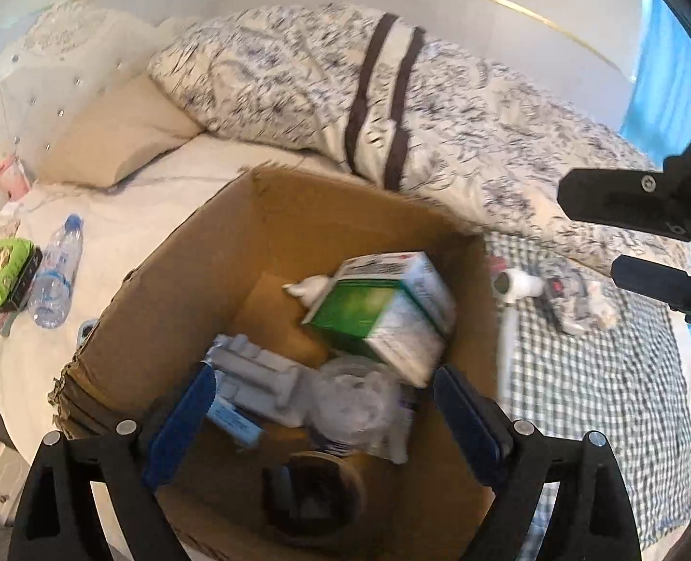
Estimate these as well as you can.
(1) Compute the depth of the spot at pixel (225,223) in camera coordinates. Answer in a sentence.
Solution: The depth is 232 mm.
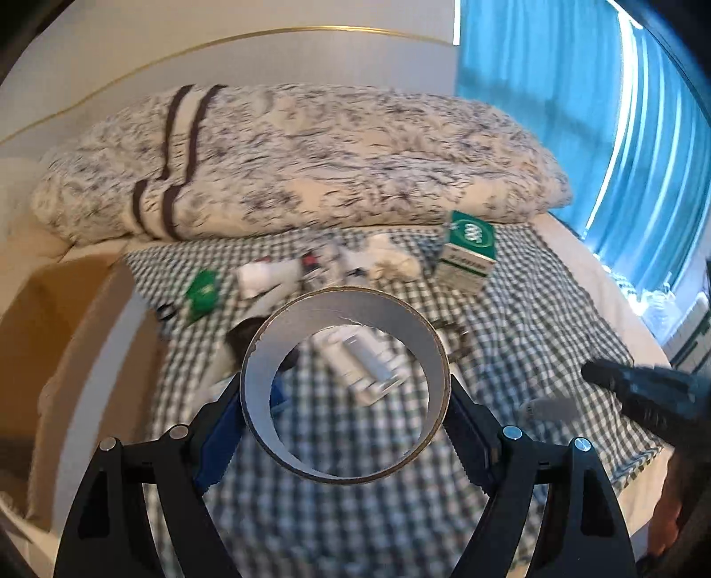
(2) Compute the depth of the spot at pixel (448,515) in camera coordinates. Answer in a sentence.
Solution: The depth is 174 mm.
